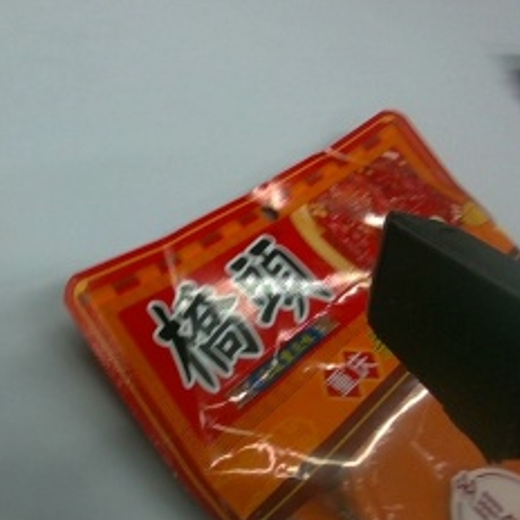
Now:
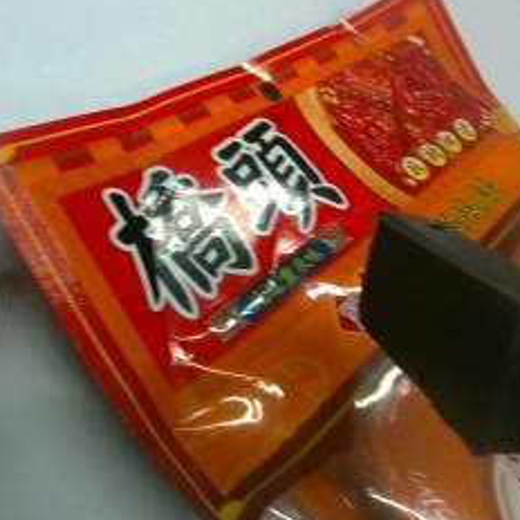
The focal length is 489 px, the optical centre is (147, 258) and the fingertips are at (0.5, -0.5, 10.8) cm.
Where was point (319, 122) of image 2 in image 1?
[310, 232]
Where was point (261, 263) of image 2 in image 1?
[266, 348]
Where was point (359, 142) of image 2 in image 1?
[344, 245]
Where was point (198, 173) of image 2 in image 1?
[216, 284]
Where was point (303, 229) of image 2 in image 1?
[299, 320]
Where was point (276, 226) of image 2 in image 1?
[277, 319]
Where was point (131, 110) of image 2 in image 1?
[165, 242]
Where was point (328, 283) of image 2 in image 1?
[319, 361]
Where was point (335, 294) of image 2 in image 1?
[324, 369]
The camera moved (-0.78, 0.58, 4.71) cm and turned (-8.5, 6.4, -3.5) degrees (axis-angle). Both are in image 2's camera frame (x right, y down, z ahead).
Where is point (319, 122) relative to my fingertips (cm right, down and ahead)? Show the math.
Match in image 1: (310, 232)
Lens distortion: small
With the camera's turn undone = (310, 232) rotated by (8.5, -6.4, 3.5) degrees = (257, 168)
Shift in x = 257 - 319 = -62 px
Pixels from centre = 257 - 147 = 110 px
Depth = (focal length · move right - pixels from centre · move ahead) / shift = (489 · (-0.78) - 110 · 4.71) / (-62) = (-381.42 - 518.1) / (-62) = -899.52 / (-62) = 14.5 cm
Right of the camera = (x - centre x) · depth / focal length = (319 - 147) · 14.5 / 489 = 5.1 cm
Down from the camera = (y - centre y) · depth / focal length = (122 - 258) · 14.5 / 489 = -4.0 cm
Offset = (right, down, depth) - fingertips = (5.1, -4.0, 14.5) - (0.5, -0.5, 10.8) = (4.6, -3.5, 3.7) cm
Between the fingers? no
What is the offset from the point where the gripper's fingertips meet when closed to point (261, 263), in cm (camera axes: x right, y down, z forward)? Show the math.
Match in image 1: (266, 348)
Lens distortion: small
With the camera's turn undone = (266, 348) rotated by (8.5, -6.4, 3.5) degrees = (205, 279)
Shift in x = 205 - 261 = -56 px
Pixels from centre = 205 - 147 = 58 px
Depth = (focal length · move right - pixels from centre · move ahead) / shift = (489 · (-0.78) - 58 · 4.71) / (-56) = (-381.42 - 273.18) / (-56) = -654.6 / (-56) = 11.7 cm
Right of the camera = (x - centre x) · depth / focal length = (261 - 147) · 11.7 / 489 = 2.7 cm
Down from the camera = (y - centre y) · depth / focal length = (263 - 258) · 11.7 / 489 = 0.1 cm
Offset = (right, down, depth) - fingertips = (2.7, 0.1, 11.7) - (0.5, -0.5, 10.8) = (2.2, 0.6, 0.9) cm
Between the fingers? maybe
